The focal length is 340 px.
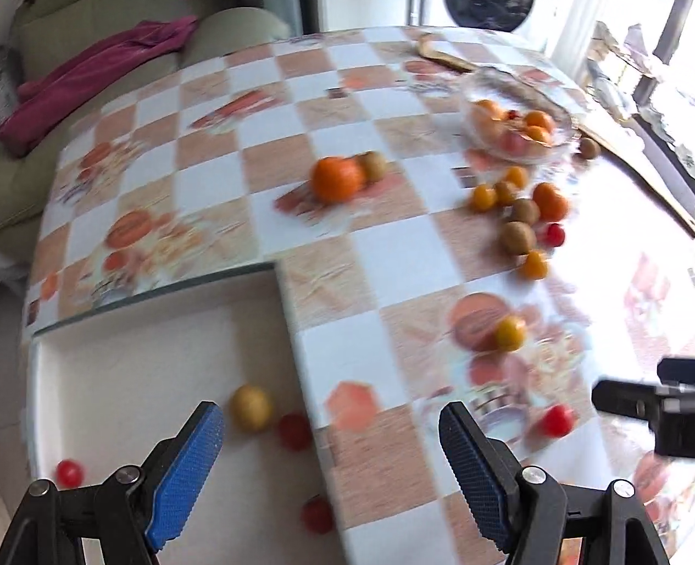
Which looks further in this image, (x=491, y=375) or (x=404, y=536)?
(x=491, y=375)

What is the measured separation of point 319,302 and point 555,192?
0.211 metres

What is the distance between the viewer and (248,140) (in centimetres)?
30.4

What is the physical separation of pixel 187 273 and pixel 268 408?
0.127 meters

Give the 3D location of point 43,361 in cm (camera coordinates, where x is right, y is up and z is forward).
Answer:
(-23.5, -5.5, 17.8)

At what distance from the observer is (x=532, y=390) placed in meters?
0.195

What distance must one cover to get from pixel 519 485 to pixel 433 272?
0.589ft

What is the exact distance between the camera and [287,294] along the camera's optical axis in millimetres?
228

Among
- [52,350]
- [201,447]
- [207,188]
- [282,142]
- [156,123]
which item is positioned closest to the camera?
[201,447]

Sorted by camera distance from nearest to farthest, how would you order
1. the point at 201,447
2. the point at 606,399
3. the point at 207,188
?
the point at 201,447 → the point at 606,399 → the point at 207,188

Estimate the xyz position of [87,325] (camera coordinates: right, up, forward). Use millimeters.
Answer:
(-188, -26, 191)

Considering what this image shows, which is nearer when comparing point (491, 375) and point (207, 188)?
point (491, 375)

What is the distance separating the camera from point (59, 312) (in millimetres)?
222

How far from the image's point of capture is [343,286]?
23.1cm

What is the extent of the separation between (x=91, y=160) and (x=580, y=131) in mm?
609

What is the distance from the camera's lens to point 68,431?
0.566ft

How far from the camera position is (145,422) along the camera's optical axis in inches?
7.11

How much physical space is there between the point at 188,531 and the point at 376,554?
11.5 centimetres

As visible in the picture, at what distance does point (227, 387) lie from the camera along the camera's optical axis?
194 millimetres

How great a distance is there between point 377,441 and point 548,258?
0.195 metres

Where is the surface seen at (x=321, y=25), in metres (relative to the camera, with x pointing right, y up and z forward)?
(-0.063, 0.737, 0.759)

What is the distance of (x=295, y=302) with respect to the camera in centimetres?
22.6
